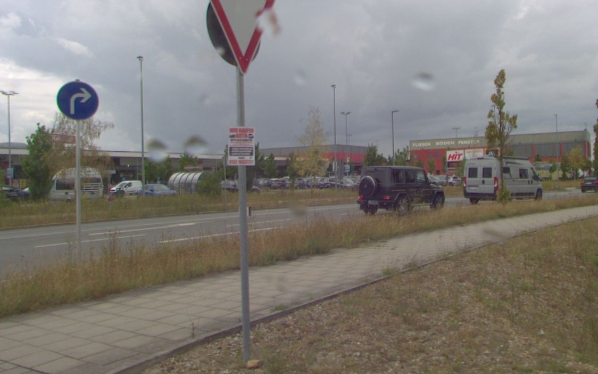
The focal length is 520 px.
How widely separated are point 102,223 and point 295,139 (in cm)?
2263

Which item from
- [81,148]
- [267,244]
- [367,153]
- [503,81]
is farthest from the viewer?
[367,153]

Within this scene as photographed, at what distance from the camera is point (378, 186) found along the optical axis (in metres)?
20.4

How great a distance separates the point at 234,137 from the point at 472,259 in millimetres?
54556

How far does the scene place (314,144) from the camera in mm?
42914

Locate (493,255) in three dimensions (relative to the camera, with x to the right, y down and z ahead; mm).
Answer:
(3281, 1117, 8626)

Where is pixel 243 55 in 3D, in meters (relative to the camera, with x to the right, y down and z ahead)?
(-0.44, -1.02, 4.21)

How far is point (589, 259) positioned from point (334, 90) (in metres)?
43.9

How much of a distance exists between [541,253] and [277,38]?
6.84 m

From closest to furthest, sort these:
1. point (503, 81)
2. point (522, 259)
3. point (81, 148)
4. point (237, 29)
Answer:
point (237, 29)
point (522, 259)
point (503, 81)
point (81, 148)

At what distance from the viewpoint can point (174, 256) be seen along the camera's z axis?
10055 millimetres

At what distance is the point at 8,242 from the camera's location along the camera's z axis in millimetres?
14177

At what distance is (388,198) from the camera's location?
20.2 meters

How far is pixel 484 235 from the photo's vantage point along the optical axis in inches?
473

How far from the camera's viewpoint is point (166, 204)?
26766 mm

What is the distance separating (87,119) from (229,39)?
16.8ft

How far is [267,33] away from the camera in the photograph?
4.29m

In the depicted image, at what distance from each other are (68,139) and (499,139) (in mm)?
22129

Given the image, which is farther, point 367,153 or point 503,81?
point 367,153

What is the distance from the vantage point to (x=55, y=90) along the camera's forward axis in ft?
26.9

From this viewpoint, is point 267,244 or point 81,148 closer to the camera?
point 267,244

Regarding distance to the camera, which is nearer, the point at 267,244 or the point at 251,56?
the point at 251,56

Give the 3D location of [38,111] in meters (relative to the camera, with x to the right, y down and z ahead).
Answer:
(-3.90, -1.10, 8.13)
